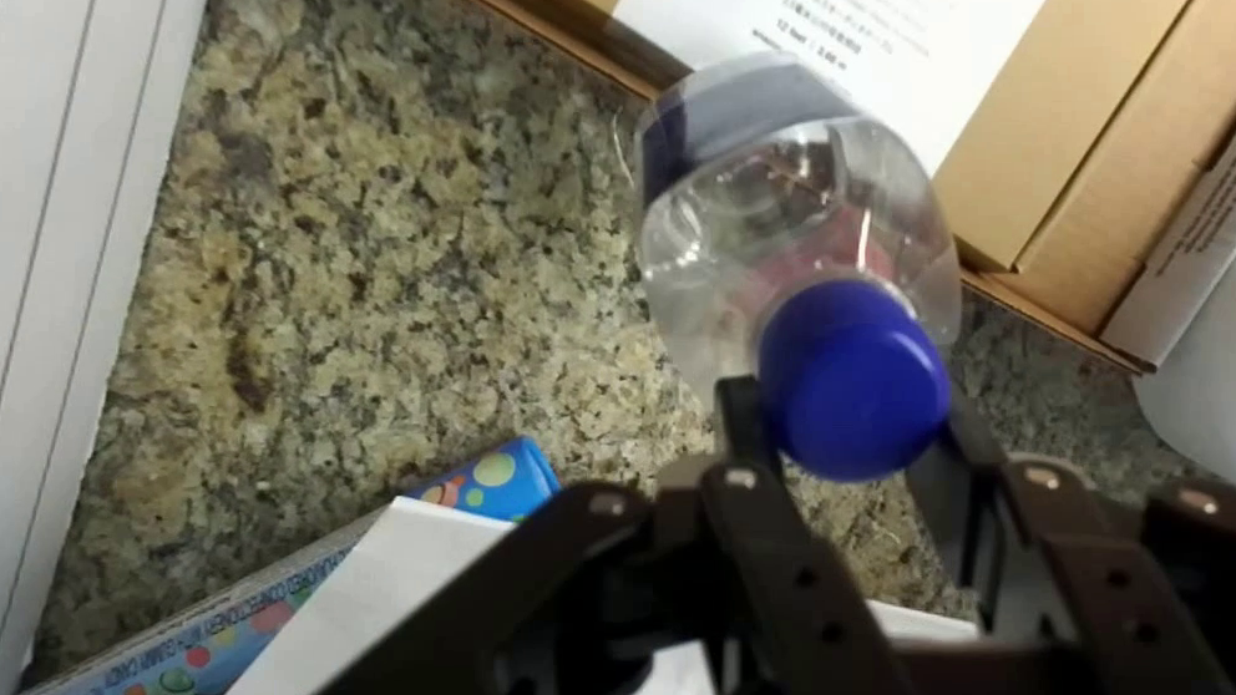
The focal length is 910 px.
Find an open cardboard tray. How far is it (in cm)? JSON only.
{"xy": [1155, 177], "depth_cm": 36.9}
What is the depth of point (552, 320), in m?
0.357
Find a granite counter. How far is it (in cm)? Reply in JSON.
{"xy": [288, 277], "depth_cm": 33.8}
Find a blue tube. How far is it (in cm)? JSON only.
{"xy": [187, 676], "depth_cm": 33.4}
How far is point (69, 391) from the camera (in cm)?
30.4
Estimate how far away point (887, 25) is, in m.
0.320
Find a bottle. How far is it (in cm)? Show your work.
Pixel: (778, 196)
Edge pixels: (655, 324), (942, 218)
Span in pixels = √((942 - 655)² + (324 - 218)²) = 306 px
True span ≈ 6.5 cm
Distance from the camera = focal length · true span / span in pixels = 910 · 6.5 / 306 = 19.3 cm
